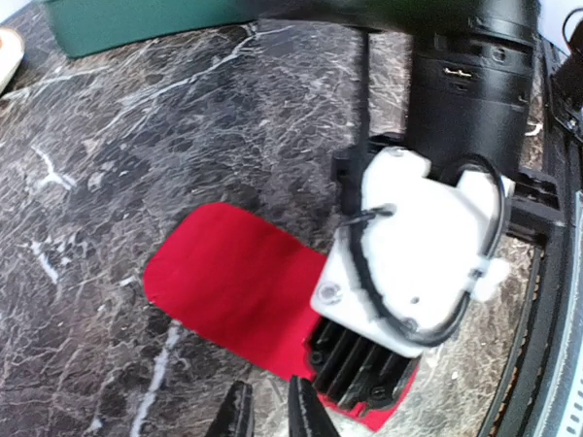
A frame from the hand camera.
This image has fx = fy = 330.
> To get the green tray @ (93,16) over to the red fabric @ (229,275), would it have to go right or left in the image?
A) right B) left
A
> Does the green tray @ (93,16) need to move down or up in the image so that it reaches the red fabric @ (229,275)?
A) down B) up
A
